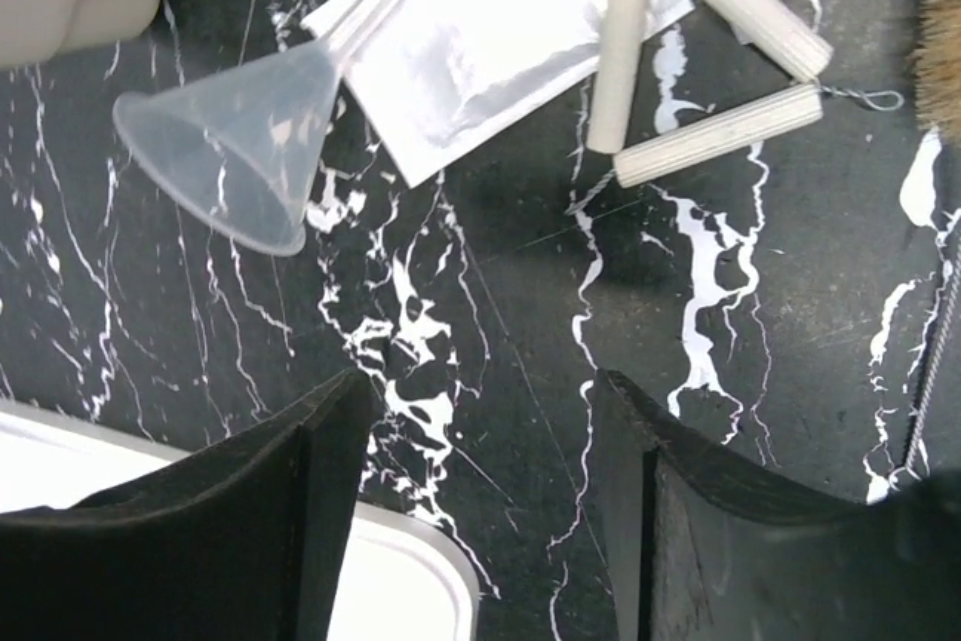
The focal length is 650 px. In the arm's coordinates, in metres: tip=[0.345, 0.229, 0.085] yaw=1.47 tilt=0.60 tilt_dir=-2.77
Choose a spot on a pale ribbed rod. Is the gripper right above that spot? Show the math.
Pale ribbed rod: pixel (783, 112)
Going straight down, the gripper lands at: (548, 292)
Error right in the picture: about 0.063 m
Error up in the picture: about 0.059 m
Picture right, in the arm's axes = (cos(yaw), sin(yaw)) = (cos(1.47), sin(1.47)) = (0.101, 0.995)
Picture up, in the arm's axes = (-sin(yaw), cos(yaw)) = (-0.995, 0.101)
Move = error right * picture right + error up * picture up = 0.063 * (0.101, 0.995) + 0.059 * (-0.995, 0.101) = (-0.052, 0.069) m
Target = tip + move = (0.345, 0.229) + (-0.052, 0.069) = (0.293, 0.298) m
Length of the move = sqrt((-0.052)^2 + 0.069^2) = 0.086 m
Lined up (within 0.02 m)? 0.086 >= 0.02, so no
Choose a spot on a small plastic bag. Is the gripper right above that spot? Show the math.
Small plastic bag: pixel (481, 48)
Going straight down, the gripper lands at: (548, 292)
Error right in the picture: about -0.020 m
Error up in the picture: about 0.075 m
Picture right, in the arm's axes = (cos(yaw), sin(yaw)) = (cos(1.47), sin(1.47)) = (0.101, 0.995)
Picture up, in the arm's axes = (-sin(yaw), cos(yaw)) = (-0.995, 0.101)
Move = error right * picture right + error up * picture up = -0.020 * (0.101, 0.995) + 0.075 * (-0.995, 0.101) = (-0.077, -0.012) m
Target = tip + move = (0.345, 0.229) + (-0.077, -0.012) = (0.268, 0.217) m
Length of the move = sqrt((-0.077)^2 + (-0.012)^2) = 0.078 m
Lined up (within 0.02 m)? 0.078 >= 0.02, so no
